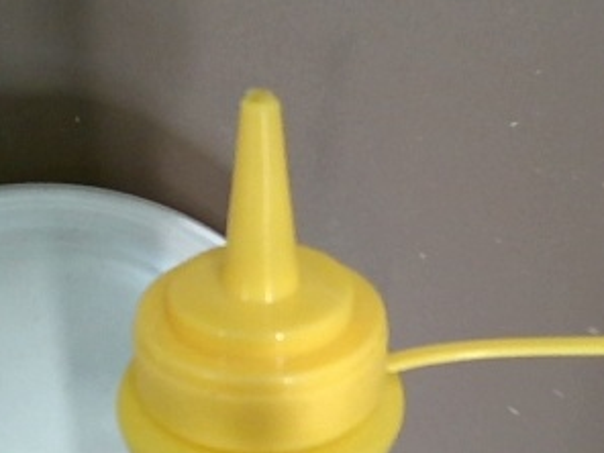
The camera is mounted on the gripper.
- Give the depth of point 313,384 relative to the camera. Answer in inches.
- 4.9 in
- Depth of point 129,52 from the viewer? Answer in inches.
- 10.2 in
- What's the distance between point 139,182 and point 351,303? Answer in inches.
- 6.4 in
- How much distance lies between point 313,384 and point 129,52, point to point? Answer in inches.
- 6.6 in
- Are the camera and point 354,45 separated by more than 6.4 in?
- yes
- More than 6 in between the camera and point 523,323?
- yes
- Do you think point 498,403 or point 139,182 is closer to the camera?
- point 139,182
